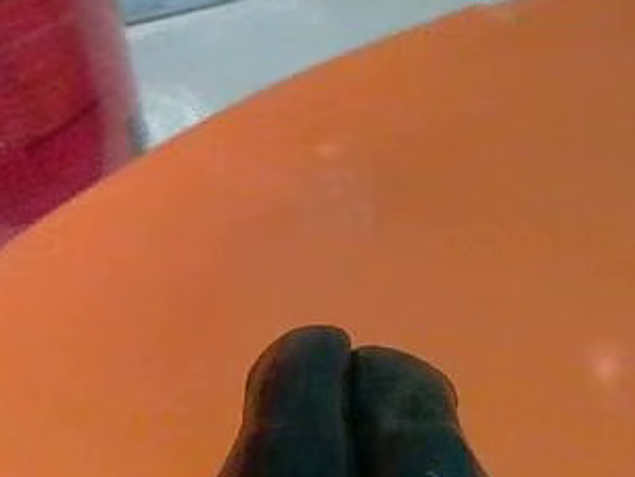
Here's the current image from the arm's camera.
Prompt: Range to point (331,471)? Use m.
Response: 0.069 m

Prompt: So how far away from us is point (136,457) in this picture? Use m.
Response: 0.147 m

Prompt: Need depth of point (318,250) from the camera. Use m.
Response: 0.196 m

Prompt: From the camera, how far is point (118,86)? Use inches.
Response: 9.8 in

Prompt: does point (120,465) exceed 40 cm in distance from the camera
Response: no

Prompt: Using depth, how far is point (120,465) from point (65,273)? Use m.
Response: 0.060 m

